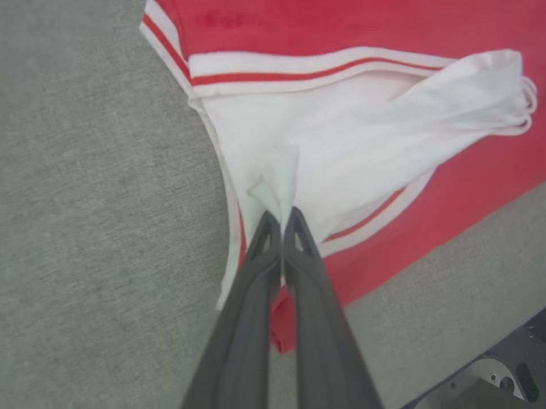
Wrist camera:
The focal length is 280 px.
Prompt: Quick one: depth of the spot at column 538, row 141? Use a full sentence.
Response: The distance between the lens and the spot at column 538, row 141 is 0.162 m.

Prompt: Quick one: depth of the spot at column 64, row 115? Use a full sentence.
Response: The distance between the lens and the spot at column 64, row 115 is 0.137 m.

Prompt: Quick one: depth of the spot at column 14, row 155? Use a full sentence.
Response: The distance between the lens and the spot at column 14, row 155 is 0.133 m.

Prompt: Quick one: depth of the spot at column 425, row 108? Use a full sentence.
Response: The distance between the lens and the spot at column 425, row 108 is 0.142 m.

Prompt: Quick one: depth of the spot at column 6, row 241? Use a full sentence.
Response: The distance between the lens and the spot at column 6, row 241 is 0.128 m.

